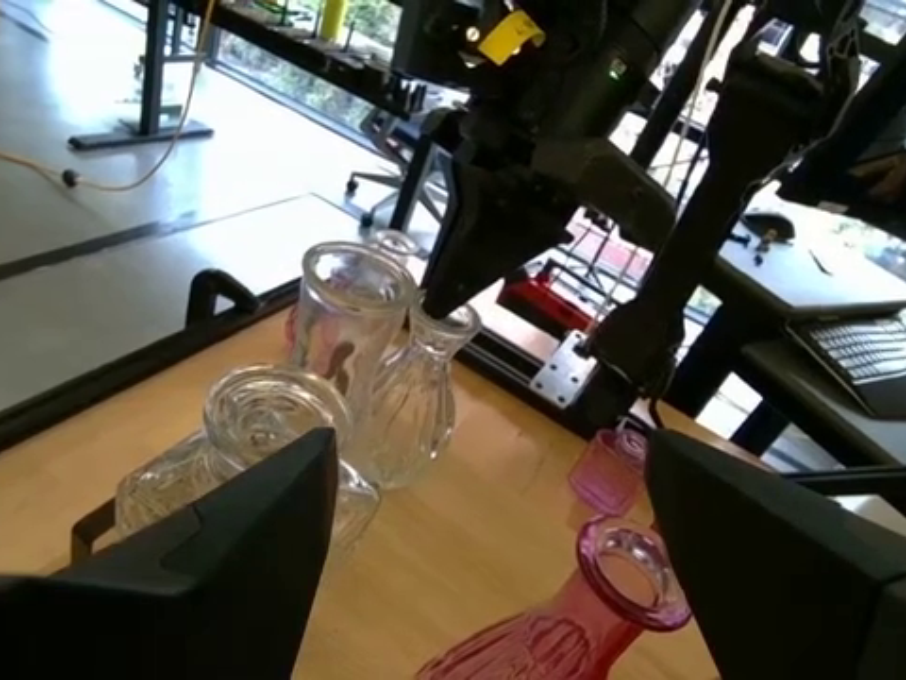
| tool-frame planar fingertip move to the pink vase seen at (623,582) | Right by 42 millimetres, then down by 62 millimetres |
| fingertip plane to the pink vase seen at (623,582) | 38 millimetres |
